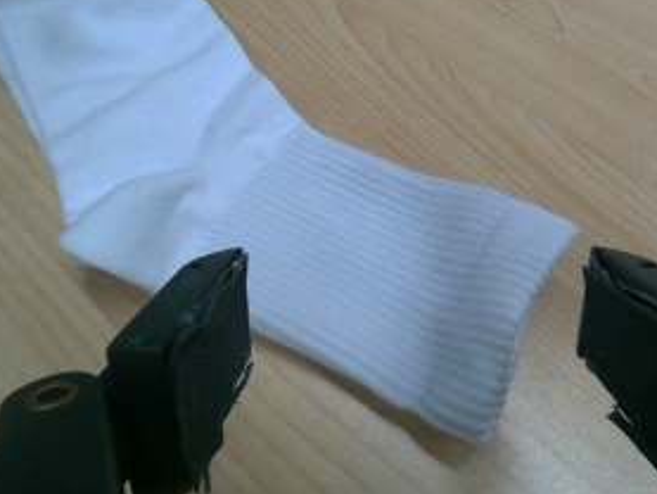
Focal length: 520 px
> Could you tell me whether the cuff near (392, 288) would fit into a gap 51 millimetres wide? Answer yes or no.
No.
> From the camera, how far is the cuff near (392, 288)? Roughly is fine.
16 centimetres.
